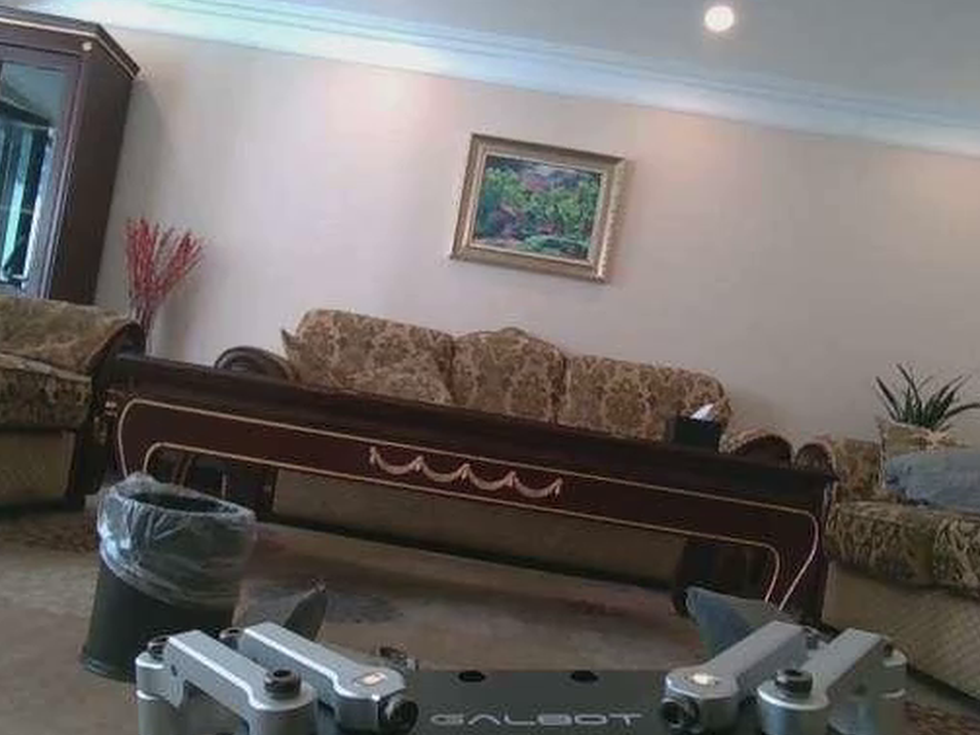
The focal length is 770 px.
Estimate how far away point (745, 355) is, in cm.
385.6
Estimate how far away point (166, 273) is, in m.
3.832
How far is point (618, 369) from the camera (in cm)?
358.4
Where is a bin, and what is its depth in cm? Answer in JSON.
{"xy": [160, 574], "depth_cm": 112.8}
